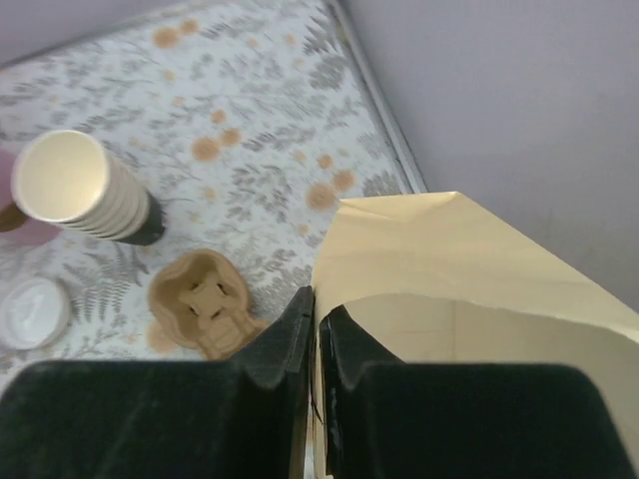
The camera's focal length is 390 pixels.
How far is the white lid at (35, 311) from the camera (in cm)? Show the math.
Physical size ≈ 9.0 cm
Edges: (35, 277), (35, 346)
Size in the image = 346 - 277 = 69 px
Depth = focal length · physical size / size in the image = 390 · 9.0 / 69 = 50.9 cm
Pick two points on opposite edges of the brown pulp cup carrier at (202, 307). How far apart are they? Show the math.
Physical size ≈ 10.8 cm
Edges: (165, 333), (244, 280)
Size in the image = √((244 - 165)² + (333 - 280)²) = 95 px
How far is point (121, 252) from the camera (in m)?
0.54
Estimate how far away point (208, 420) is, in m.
0.03
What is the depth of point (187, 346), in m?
0.45
